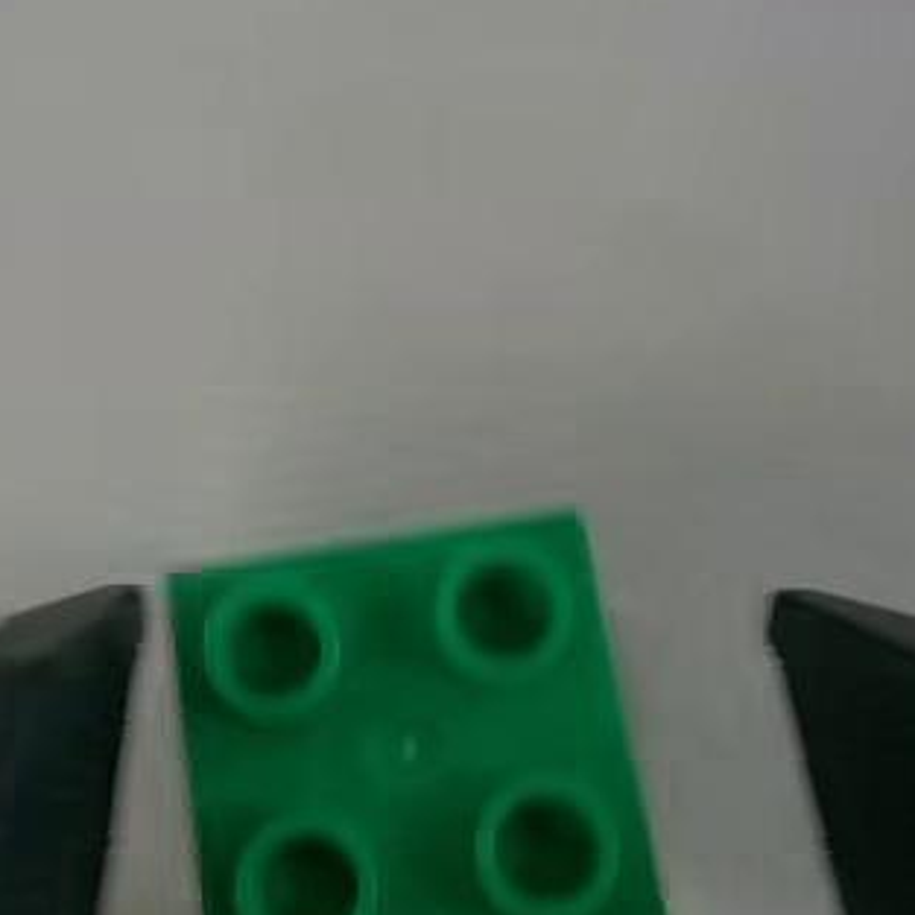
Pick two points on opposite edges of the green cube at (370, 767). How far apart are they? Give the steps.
True size ≈ 3.3 cm
Edges: (195, 796), (625, 727)
Apparent size = sqrt((625 - 195)^2 + (796 - 727)^2) = 436 px
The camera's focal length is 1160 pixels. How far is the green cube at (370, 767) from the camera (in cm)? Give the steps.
Depth = focal length * true size / apparent size = 1160 * 3.3 / 436 = 8.8 cm
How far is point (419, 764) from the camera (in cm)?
8.7
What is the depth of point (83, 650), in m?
0.085
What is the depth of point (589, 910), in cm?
8.2
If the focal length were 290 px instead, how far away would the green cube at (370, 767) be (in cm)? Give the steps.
Depth = focal length * true size / apparent size = 290 * 3.3 / 436 = 2.2 cm
